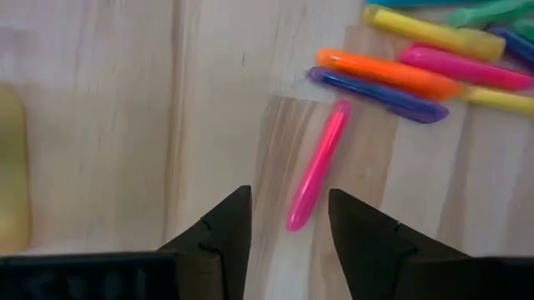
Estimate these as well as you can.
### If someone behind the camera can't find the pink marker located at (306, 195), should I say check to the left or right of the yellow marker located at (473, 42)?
left

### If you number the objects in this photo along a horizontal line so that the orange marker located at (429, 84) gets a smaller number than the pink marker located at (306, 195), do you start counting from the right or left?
right

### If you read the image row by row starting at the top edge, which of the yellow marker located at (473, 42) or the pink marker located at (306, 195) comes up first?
the yellow marker

